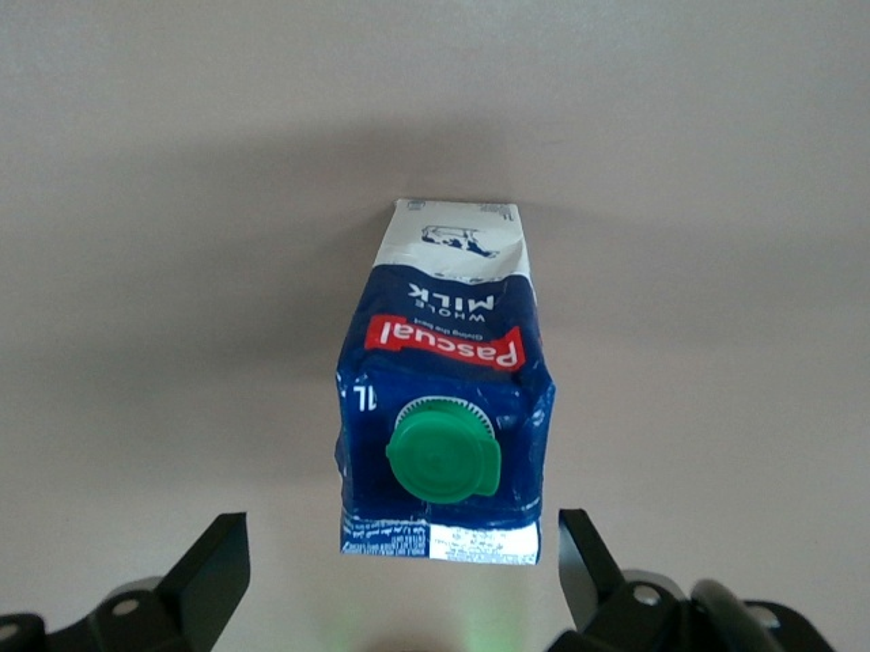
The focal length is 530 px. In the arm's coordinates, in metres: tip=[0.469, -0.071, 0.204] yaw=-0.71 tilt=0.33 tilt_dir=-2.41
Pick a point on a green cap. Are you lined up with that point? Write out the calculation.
Green cap: at (442, 448)
Going straight down, the gripper lands at: (405, 502)
Offset right in the image ~ 0.012 m
Offset up in the image ~ 0.023 m
Image right, in the arm's axes = (cos(yaw), sin(yaw)) = (cos(-0.71), sin(-0.71)) = (0.758, -0.652)
Image up, in the arm's axes = (-sin(yaw), cos(yaw)) = (0.652, 0.758)
Move = offset right * image right + offset up * image up = 0.012 * (0.758, -0.652) + 0.023 * (0.652, 0.758) = (0.024, 0.010) m
Goal = tip + move = (0.469, -0.071) + (0.024, 0.010) = (0.493, -0.061) m
Length of the move = sqrt(0.024**2 + 0.010**2) = 0.026 m
Lined up (within 0.02 m)? 0.026 >= 0.02, so no
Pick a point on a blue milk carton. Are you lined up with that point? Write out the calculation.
Blue milk carton: at (449, 393)
Going straight down, the gripper lands at: (405, 502)
Offset right in the image ~ 0.013 m
Offset up in the image ~ 0.035 m
Image right, in the arm's axes = (cos(yaw), sin(yaw)) = (cos(-0.71), sin(-0.71)) = (0.758, -0.652)
Image up, in the arm's axes = (-sin(yaw), cos(yaw)) = (0.652, 0.758)
Move = offset right * image right + offset up * image up = 0.013 * (0.758, -0.652) + 0.035 * (0.652, 0.758) = (0.033, 0.018) m
Goal = tip + move = (0.469, -0.071) + (0.033, 0.018) = (0.502, -0.053) m
Length of the move = sqrt(0.033**2 + 0.018**2) = 0.038 m
Lined up (within 0.02 m)? 0.038 >= 0.02, so no
